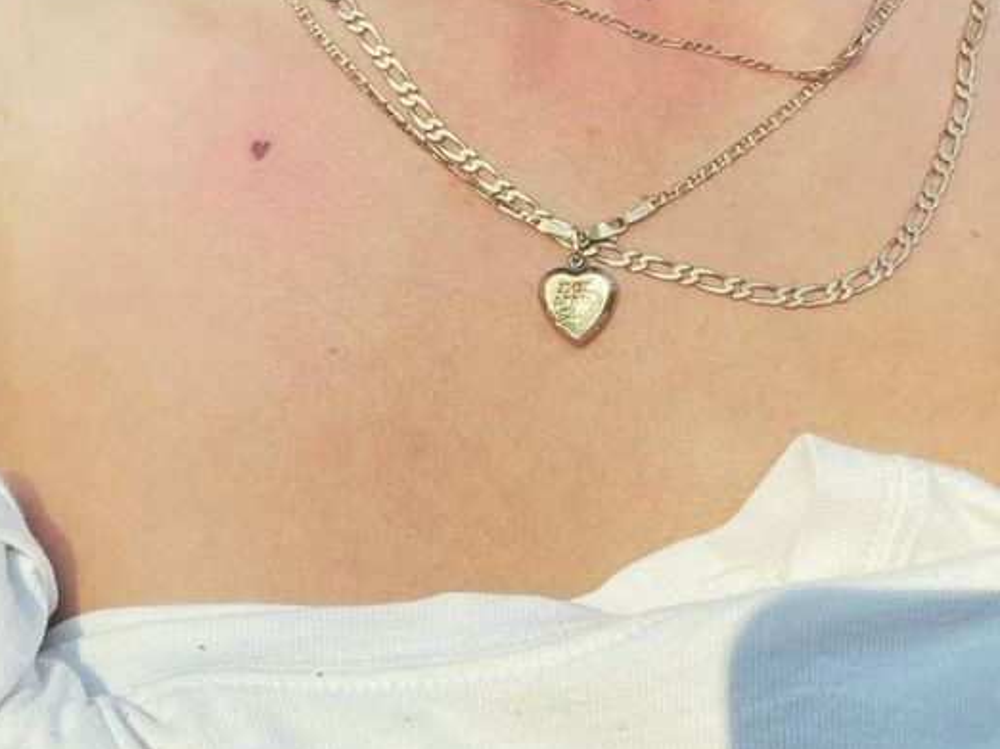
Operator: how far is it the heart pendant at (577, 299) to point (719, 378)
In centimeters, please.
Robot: 3.1
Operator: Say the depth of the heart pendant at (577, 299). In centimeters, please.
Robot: 48.0
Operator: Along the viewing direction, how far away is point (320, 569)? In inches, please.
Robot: 18.5
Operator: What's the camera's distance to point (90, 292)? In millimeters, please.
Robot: 489
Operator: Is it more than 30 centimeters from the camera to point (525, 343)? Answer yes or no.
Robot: yes
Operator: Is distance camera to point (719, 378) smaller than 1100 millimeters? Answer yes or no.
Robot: yes
